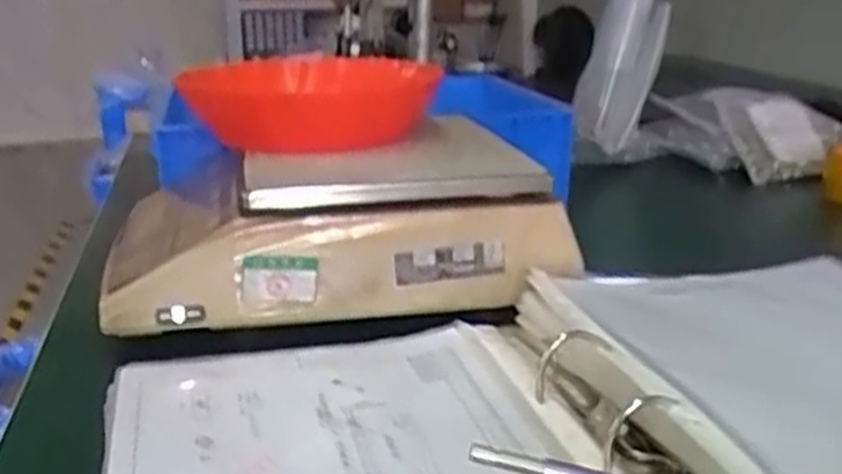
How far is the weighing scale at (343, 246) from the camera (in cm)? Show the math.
Edge pixels: (103, 270), (575, 234)
Actual size ~ 38.4 cm
Size in pixels = sqrt((575 - 103)**2 + (270 - 234)**2) = 473 px
Focal length ~ 900 px
Distance from the camera = focal length * actual size / size in pixels = 900 * 38.4 / 473 = 73.1 cm
